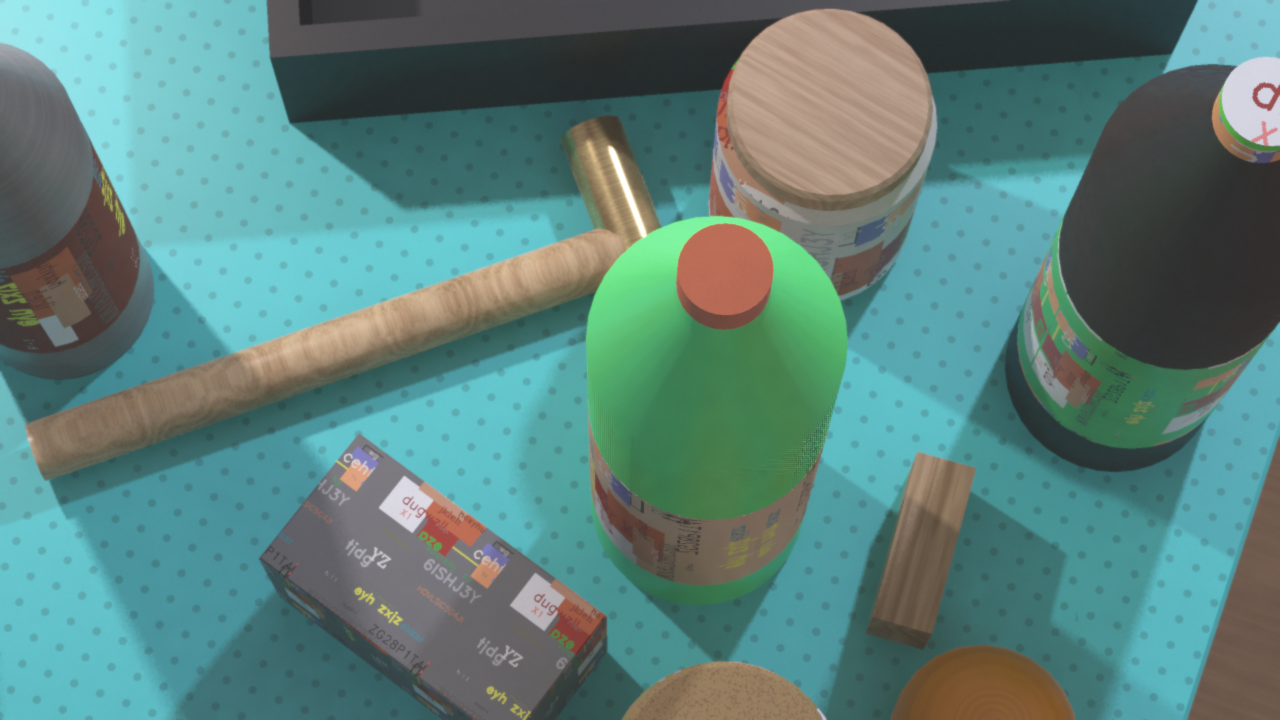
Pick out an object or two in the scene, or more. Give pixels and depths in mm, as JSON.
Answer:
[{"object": "box", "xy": [433, 595], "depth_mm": 1128}, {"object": "jar", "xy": [826, 141], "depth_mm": 1123}]

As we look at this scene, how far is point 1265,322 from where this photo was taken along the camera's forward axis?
40.67 inches

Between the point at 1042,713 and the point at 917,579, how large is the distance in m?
0.078

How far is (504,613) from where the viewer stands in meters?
1.127

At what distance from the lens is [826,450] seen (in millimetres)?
1223

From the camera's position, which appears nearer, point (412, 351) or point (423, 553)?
point (423, 553)

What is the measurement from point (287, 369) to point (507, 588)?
14.6 centimetres

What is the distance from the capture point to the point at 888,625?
117.4 centimetres

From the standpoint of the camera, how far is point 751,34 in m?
1.209

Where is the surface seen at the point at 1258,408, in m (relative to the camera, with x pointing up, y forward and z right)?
(-0.020, 1.229, 0.257)

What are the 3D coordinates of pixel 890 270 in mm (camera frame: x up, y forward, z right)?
(38, 1244, 105)

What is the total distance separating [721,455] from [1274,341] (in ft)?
1.167

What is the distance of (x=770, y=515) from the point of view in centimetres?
107.6

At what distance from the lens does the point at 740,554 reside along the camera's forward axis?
1.121m

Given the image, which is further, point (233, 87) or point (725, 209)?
point (233, 87)

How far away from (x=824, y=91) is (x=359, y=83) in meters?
0.210

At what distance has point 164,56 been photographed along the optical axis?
1.268 meters
